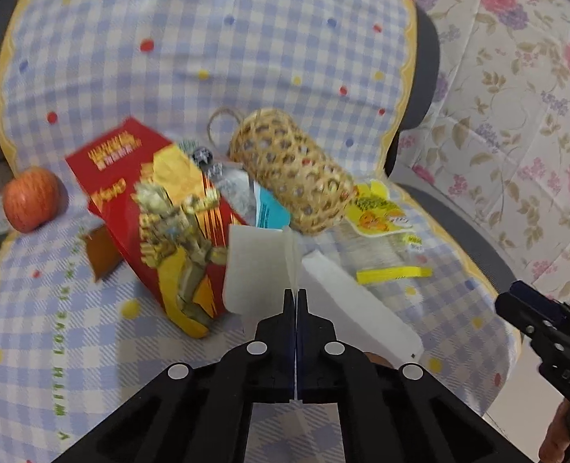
(1) Depth of the checked chair cover at pixel x=209, y=39 from the viewer?
(A) 197 millimetres (B) 131 millimetres
Solution: (A)
(2) Please tell me the depth of the red snack bag at pixel x=160, y=219 as seen from the camera.
(A) 305 millimetres (B) 75 millimetres (C) 152 millimetres (D) 612 millimetres
Solution: (C)
(3) Along the viewing direction, how far away is the white paper scrap at pixel x=250, y=268?
(A) 129 millimetres (B) 186 millimetres (C) 90 millimetres
Solution: (A)
(4) What's the depth of the spot at x=400, y=275 in this frame?
(A) 93 millimetres (B) 43 millimetres (C) 203 millimetres
Solution: (C)
(5) Which is nearest the camera out of the spot at x=220, y=148 and the spot at x=252, y=217?
(A) the spot at x=252, y=217 (B) the spot at x=220, y=148
Solution: (A)
